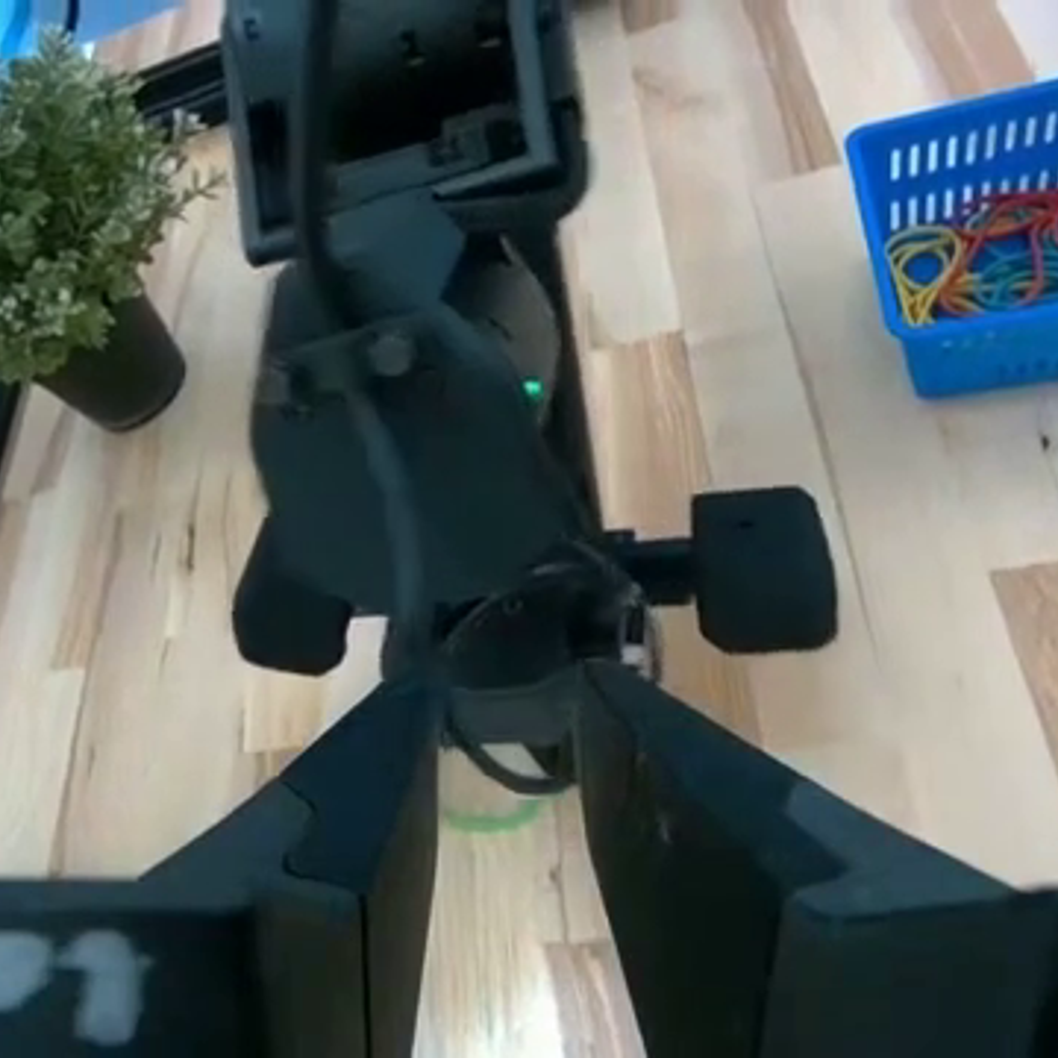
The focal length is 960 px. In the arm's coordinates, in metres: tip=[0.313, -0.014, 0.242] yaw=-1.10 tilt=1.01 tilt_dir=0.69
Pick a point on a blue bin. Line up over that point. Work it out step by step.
Blue bin: at (1050, 133)
Spot straight below the gripper: (722, 1029)
Offset right in the picture ≈ 0.190 m
Offset up in the picture ≈ 0.306 m
Picture right, in the arm's axes = (cos(yaw), sin(yaw)) = (cos(-1.10), sin(-1.10)) = (0.454, -0.891)
Picture up, in the arm's axes = (-sin(yaw), cos(yaw)) = (0.891, 0.454)
Move = offset right × picture right + offset up × picture up = 0.190 × (0.454, -0.891) + 0.306 × (0.891, 0.454) = (0.359, -0.030) m
New position = tip + move = (0.313, -0.014) + (0.359, -0.030) = (0.672, -0.044) m
Length of the move = √(0.359² + (-0.030)²) = 0.360 m
Already lined up (within 0.02 m)? 0.360 ≥ 0.02, so no
